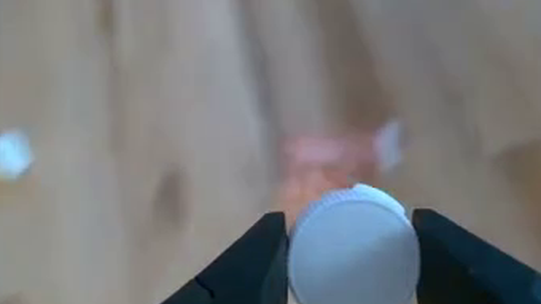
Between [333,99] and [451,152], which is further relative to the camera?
[333,99]

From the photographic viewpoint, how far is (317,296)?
0.096 m

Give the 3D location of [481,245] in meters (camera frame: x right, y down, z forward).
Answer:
(0.036, 0.016, 0.085)

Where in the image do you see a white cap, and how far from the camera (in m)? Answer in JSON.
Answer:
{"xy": [352, 261], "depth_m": 0.096}

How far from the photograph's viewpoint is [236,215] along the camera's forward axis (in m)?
0.312

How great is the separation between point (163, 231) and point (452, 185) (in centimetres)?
17.5

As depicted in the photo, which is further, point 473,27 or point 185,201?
point 473,27

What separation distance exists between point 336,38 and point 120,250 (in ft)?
0.651

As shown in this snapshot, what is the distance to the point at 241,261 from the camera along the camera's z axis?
0.265 feet

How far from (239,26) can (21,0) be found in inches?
7.21

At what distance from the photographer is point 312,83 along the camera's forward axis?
0.345 metres

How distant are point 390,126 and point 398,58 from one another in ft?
0.175

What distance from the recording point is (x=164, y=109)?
354 mm

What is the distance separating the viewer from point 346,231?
0.315 feet

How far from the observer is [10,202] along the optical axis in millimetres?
340

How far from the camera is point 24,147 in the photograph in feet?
1.173

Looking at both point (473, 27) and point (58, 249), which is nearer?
point (58, 249)

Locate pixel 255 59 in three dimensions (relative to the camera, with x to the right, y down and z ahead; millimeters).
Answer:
(-10, -64, 361)
